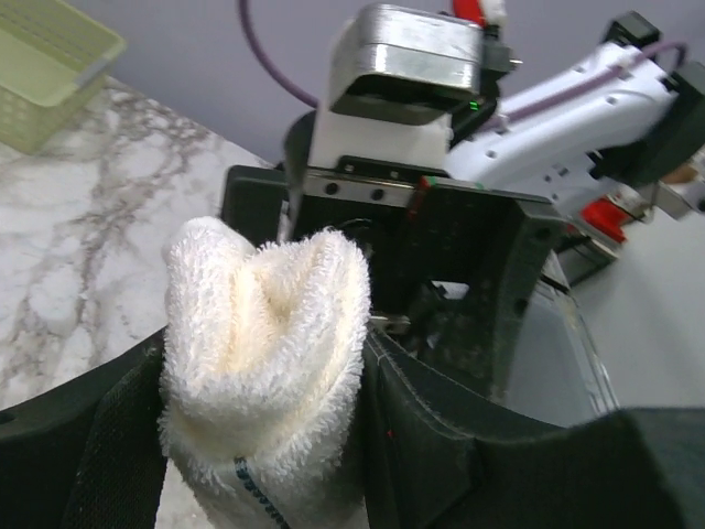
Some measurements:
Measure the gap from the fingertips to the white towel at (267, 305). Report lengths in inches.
1.5

